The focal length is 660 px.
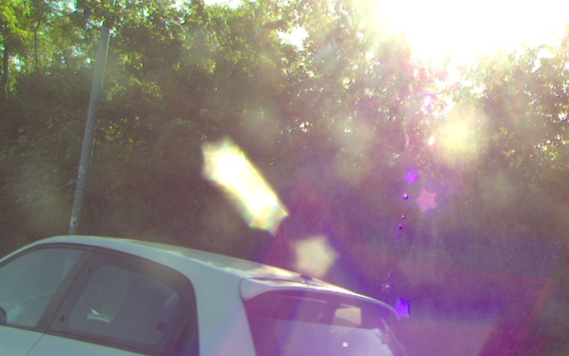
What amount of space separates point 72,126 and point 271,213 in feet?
19.1

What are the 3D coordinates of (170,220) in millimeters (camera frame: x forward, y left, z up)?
(9296, 1516, -572)

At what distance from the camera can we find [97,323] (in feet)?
14.2

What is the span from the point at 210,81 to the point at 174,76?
30.7 inches

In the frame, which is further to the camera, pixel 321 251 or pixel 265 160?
pixel 265 160

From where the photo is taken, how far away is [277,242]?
26.1ft

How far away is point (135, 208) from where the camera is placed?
9.79 m

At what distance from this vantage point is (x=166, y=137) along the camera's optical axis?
934 centimetres

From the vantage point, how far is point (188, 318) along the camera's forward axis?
8.84 ft

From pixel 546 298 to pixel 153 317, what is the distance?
143 inches

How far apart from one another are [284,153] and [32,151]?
5.27 meters

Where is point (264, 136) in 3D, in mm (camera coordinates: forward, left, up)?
(10281, 267, 589)

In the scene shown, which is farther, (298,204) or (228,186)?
(228,186)

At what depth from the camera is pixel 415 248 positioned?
711 cm

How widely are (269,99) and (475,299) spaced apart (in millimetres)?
6567

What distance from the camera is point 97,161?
40.0 feet

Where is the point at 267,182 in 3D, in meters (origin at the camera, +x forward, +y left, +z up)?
(9.05, 0.20, -0.07)

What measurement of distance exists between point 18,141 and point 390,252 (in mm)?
10532

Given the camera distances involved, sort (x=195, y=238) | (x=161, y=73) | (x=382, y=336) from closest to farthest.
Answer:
(x=382, y=336) < (x=195, y=238) < (x=161, y=73)

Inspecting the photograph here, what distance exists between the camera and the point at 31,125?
15.5 meters

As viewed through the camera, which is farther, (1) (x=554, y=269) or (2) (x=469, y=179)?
(2) (x=469, y=179)

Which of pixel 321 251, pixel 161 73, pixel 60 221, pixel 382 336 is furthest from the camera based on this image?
pixel 60 221

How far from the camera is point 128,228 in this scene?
30.8 feet
